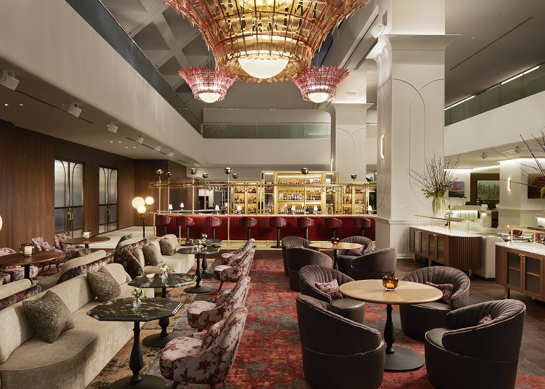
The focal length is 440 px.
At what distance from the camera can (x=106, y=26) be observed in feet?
26.2

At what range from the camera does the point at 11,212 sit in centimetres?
967

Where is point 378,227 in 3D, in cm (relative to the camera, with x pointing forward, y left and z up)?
(1150, -276, -85)

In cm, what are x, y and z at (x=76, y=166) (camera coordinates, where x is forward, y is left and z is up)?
(1408, 623, 92)

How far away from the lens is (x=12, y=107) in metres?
7.66

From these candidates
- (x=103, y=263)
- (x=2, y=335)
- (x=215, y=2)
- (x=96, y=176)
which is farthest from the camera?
(x=96, y=176)

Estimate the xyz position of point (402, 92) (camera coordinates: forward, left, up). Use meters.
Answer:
(10.25, -3.07, 2.42)

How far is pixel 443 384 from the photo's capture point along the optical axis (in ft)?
12.8

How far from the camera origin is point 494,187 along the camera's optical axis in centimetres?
2287

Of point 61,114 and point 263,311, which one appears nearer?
point 263,311

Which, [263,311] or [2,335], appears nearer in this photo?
[2,335]

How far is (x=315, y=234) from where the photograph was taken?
13897mm

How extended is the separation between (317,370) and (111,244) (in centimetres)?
1149

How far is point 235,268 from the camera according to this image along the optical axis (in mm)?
6772

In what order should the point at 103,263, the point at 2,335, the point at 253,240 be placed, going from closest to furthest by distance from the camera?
the point at 2,335 < the point at 103,263 < the point at 253,240

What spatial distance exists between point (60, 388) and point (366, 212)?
12118mm

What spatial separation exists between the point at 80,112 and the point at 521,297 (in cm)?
809

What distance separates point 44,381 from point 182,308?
330 cm

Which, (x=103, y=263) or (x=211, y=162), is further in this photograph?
(x=211, y=162)

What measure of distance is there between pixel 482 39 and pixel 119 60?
10.1 metres

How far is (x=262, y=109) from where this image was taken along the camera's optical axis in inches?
873

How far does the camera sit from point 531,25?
11.4m

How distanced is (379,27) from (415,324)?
736 centimetres
